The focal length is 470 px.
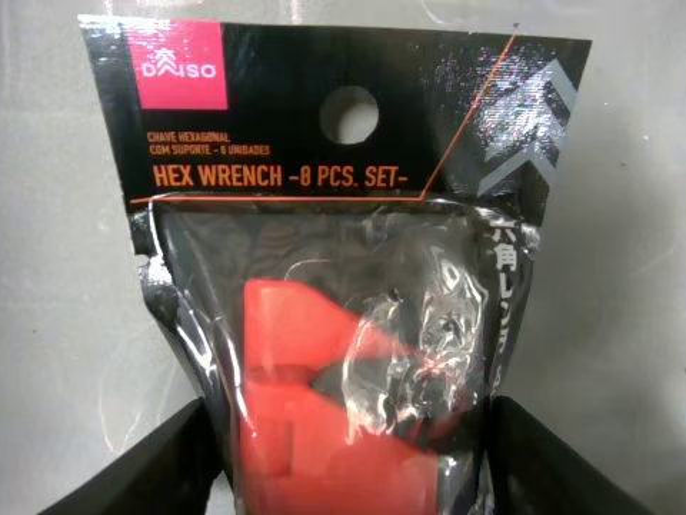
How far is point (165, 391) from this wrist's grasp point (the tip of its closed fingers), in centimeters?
4.0

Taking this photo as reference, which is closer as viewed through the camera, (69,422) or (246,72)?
(246,72)

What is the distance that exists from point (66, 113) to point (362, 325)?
2.88 inches

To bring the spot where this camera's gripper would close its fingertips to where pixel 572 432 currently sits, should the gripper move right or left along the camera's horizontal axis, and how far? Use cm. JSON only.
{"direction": "right", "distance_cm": 4.8}

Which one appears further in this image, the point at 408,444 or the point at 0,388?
the point at 0,388

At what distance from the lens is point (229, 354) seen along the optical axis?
0.075 meters

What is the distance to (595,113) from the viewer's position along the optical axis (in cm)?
9.0

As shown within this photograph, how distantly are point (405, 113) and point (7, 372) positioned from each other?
0.099 m

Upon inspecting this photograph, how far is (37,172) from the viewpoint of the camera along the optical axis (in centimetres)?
9.5

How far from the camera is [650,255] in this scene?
9.3 centimetres

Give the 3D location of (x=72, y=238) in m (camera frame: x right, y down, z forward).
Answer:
(-0.056, -0.004, 0.096)

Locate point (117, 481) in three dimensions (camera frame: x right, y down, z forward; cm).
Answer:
(-3.1, 3.0, 6.3)

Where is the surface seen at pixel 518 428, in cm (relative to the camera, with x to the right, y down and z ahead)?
(3.0, 2.9, 7.7)

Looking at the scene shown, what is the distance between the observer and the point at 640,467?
0.098 m

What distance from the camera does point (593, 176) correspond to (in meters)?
0.091

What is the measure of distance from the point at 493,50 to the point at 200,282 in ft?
0.201

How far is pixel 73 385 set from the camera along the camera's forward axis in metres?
0.100

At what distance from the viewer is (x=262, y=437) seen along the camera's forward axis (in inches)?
2.91

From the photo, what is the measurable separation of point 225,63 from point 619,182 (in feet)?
0.255

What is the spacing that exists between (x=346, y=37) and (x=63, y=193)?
65 millimetres

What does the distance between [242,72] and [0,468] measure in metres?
0.101

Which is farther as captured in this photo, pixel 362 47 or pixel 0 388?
pixel 0 388

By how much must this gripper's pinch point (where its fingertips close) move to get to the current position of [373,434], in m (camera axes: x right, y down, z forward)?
(0.004, -0.006, -0.022)

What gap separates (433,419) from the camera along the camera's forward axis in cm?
7.4
